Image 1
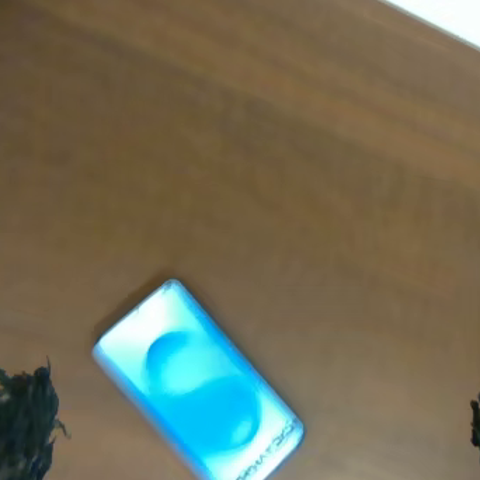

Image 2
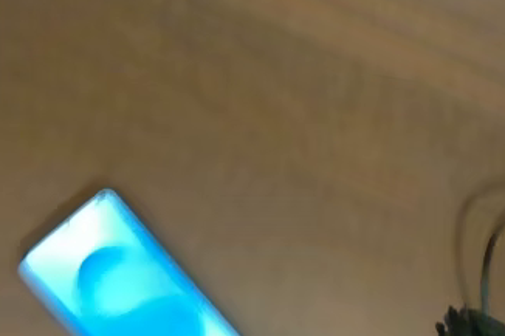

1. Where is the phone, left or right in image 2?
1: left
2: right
1: left
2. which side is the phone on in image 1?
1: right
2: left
2: left
